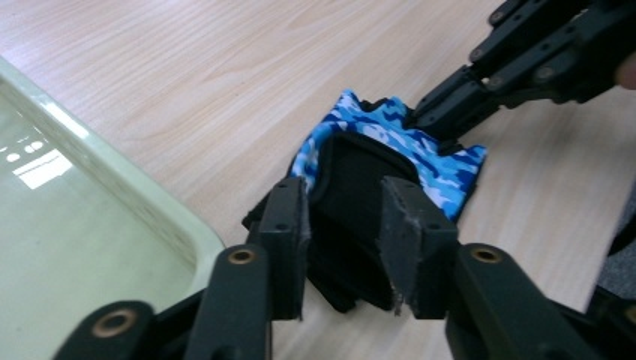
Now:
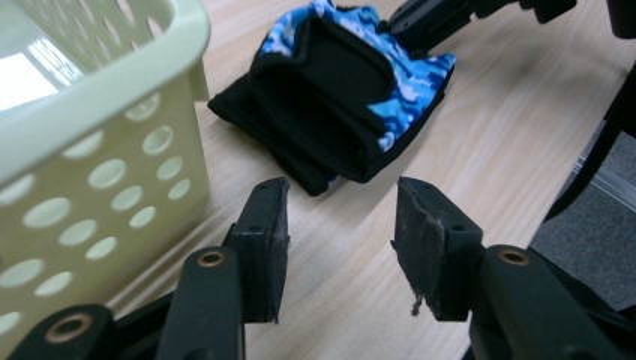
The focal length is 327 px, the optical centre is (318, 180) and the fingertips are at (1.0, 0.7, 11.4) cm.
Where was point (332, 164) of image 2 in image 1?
[353, 287]
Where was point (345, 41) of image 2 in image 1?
[369, 149]
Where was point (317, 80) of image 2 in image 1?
[338, 214]
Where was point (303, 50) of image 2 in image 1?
[326, 173]
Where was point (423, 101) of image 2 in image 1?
[451, 206]
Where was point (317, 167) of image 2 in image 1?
[341, 291]
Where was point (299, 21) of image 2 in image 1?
[322, 141]
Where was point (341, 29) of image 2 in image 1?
[364, 138]
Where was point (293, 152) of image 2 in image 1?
[319, 274]
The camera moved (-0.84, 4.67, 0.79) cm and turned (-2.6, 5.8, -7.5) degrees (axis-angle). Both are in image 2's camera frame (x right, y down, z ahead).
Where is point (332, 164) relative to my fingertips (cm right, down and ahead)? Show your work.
Match in image 1: (353, 287)
Lens distortion: small
Without the rotation = (353, 287) rotated by (2.6, -5.8, 7.5) degrees = (307, 272)
Shift in y = 272 − 164 = 108 px
Pixels from centre = 272 − 180 = 92 px
Depth = (focal length × move down − pixels from centre × move ahead) ÷ shift = (327 × 4.67 − 92 × 0.79) ÷ 108 = (1527.09 − 72.68) ÷ 108 = 1454.41 ÷ 108 = 13.5 cm
Right of the camera = (x − centre x) × depth ÷ focal length = (332 − 318) × 13.5 ÷ 327 = 0.6 cm
Down from the camera = (y − centre y) × depth ÷ focal length = (164 − 180) × 13.5 ÷ 327 = -0.7 cm
Offset = (right, down, depth) − fingertips = (0.6, -0.7, 13.5) − (1.0, 0.7, 11.4) = (-0.4, -1.4, 2.1) cm
Is that point where the fingertips would close? no
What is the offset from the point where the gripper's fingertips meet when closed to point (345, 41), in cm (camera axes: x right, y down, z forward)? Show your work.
Match in image 1: (369, 149)
Lens distortion: small
Without the rotation = (369, 149) rotated by (2.6, -5.8, 7.5) degrees = (340, 139)
Shift in y = 139 − 41 = 98 px
Pixels from centre = 139 − 180 = -41 px
Depth = (focal length × move down − pixels from centre × move ahead) ÷ shift = (327 × 4.67 − (-41) × 0.79) ÷ 98 = (1527.09 − (-32.39)) ÷ 98 = 1559.48 ÷ 98 = 15.9 cm
Right of the camera = (x − centre x) × depth ÷ focal length = (345 − 318) × 15.9 ÷ 327 = 1.3 cm
Down from the camera = (y − centre y) × depth ÷ focal length = (41 − 180) × 15.9 ÷ 327 = -6.8 cm
Offset = (right, down, depth) − fingertips = (1.3, -6.8, 15.9) − (1.0, 0.7, 11.4) = (0.3, -7.5, 4.5) cm
Is that point where the fingertips would close? no
